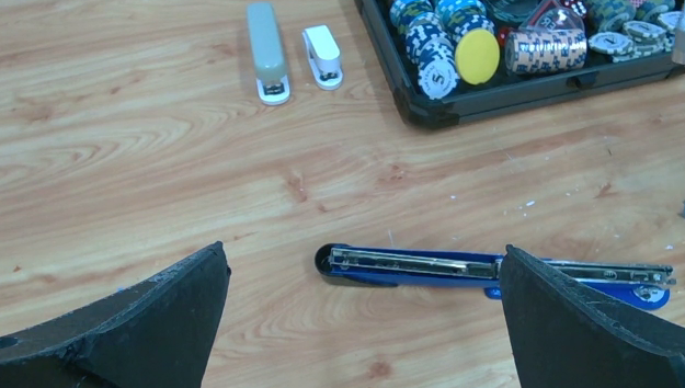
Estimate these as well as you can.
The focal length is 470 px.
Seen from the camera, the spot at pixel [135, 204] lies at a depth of 16.3 inches.
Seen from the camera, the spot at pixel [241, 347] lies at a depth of 14.1 inches.
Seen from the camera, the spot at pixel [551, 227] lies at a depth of 15.9 inches.
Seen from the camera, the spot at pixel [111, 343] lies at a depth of 3.2 inches.
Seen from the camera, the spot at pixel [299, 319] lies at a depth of 14.5 inches.
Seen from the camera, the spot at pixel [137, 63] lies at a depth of 19.2 inches.
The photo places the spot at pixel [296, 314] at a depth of 14.5 inches.
